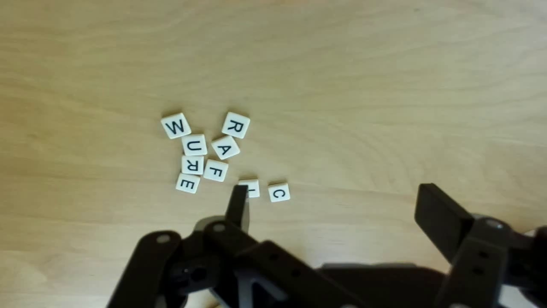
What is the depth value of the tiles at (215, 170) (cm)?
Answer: about 28.0 cm
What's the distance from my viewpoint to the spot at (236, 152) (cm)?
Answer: about 27.2 cm
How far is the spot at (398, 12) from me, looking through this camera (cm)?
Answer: about 21.9 cm
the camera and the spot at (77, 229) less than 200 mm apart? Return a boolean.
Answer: false
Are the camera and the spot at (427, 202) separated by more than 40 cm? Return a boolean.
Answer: false
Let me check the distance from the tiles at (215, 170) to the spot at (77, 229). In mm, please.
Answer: about 156 mm
